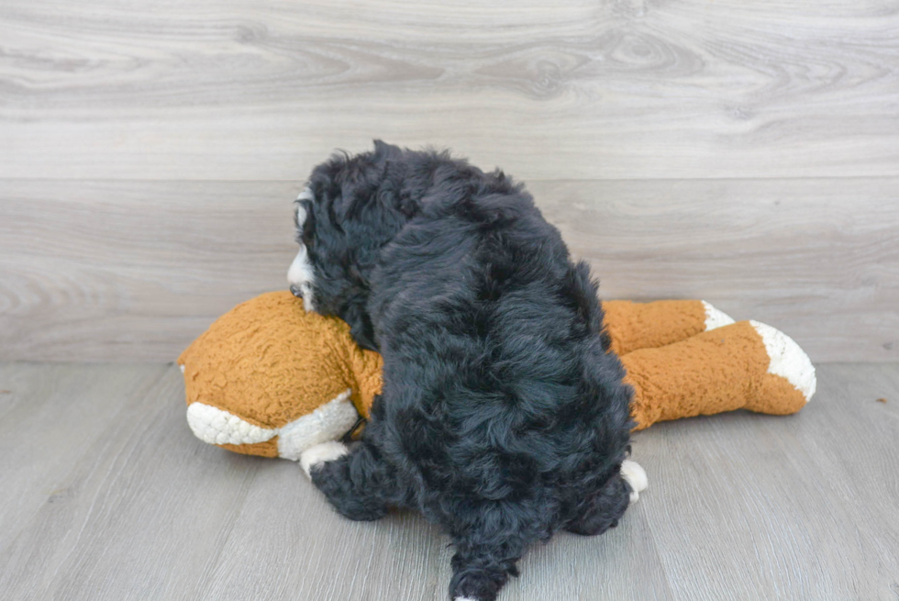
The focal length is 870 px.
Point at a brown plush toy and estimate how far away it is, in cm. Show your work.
Pixel: (338, 379)
Edge pixels: (187, 379), (806, 361)
Size in the image = √((806 − 187)² + (379 − 361)²) = 619 px
Physical size ≈ 55.0 cm
Depth = focal length × physical size / size in the image = 870 × 55.0 / 619 = 77.3 cm
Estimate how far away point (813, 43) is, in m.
0.842
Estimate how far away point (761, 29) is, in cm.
83.9
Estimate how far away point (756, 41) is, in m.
0.842
